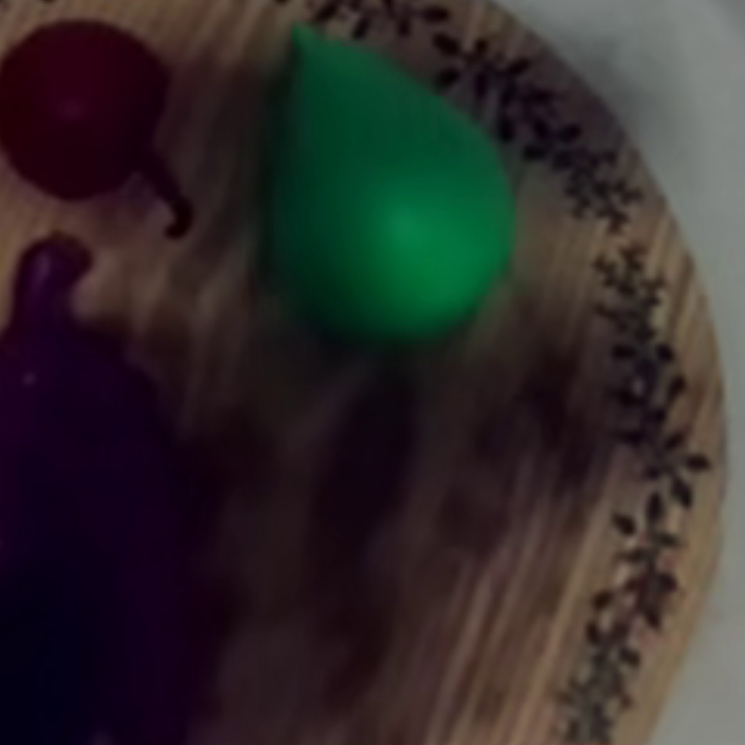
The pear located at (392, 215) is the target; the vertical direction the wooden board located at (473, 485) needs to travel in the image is up.
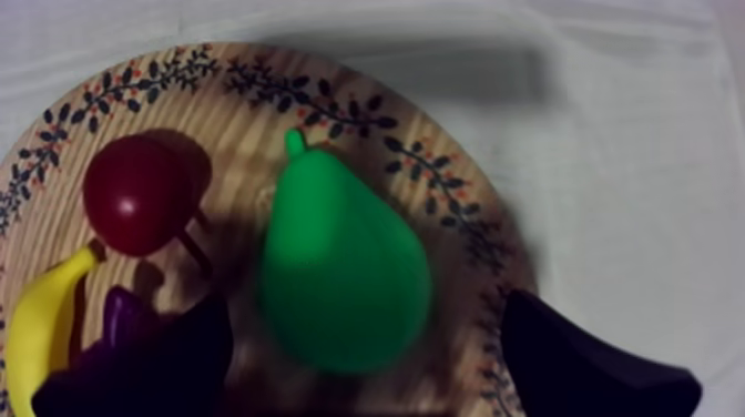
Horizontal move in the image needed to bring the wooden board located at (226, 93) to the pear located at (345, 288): right.
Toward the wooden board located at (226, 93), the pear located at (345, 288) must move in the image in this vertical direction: up.
